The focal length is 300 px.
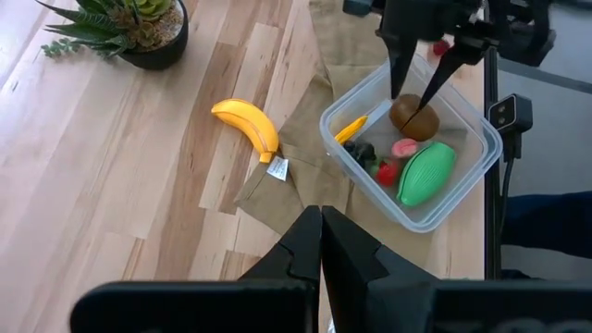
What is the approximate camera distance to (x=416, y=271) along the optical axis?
61mm

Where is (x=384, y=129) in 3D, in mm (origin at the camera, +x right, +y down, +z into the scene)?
(117, -53, 406)

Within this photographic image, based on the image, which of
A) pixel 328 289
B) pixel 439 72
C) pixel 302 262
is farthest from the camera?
pixel 439 72

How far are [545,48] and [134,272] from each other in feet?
1.453

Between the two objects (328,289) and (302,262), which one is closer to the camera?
(302,262)

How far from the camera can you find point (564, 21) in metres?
1.863

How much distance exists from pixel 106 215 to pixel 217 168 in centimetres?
13.2

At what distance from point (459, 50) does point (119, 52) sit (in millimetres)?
339

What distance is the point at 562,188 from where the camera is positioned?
4.882 ft

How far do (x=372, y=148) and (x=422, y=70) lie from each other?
0.116m

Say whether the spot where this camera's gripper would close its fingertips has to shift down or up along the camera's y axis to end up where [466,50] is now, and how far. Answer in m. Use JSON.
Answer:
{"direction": "up", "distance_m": 0.131}

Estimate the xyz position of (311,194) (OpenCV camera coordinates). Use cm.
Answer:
(1.6, 3.0, 35.7)

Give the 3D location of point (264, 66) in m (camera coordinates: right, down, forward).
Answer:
(-0.047, -0.144, 0.419)

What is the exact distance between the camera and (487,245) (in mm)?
387

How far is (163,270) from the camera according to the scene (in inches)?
12.82

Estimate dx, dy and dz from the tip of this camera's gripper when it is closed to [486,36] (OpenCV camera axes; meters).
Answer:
(0.151, -0.133, 0.145)

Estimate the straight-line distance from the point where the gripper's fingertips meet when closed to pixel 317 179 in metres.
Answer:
0.252

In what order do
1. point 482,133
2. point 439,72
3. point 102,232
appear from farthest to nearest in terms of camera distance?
point 482,133 > point 102,232 > point 439,72

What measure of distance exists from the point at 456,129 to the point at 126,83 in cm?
43.4

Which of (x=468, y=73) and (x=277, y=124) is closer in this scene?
(x=277, y=124)

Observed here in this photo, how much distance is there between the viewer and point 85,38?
1.028 ft

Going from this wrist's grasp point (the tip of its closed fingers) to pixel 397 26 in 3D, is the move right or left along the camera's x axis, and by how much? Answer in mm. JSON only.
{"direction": "right", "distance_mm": 84}

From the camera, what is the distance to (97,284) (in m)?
0.313

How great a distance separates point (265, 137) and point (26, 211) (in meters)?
0.274

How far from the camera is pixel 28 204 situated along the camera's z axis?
327 millimetres

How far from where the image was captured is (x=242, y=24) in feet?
1.429
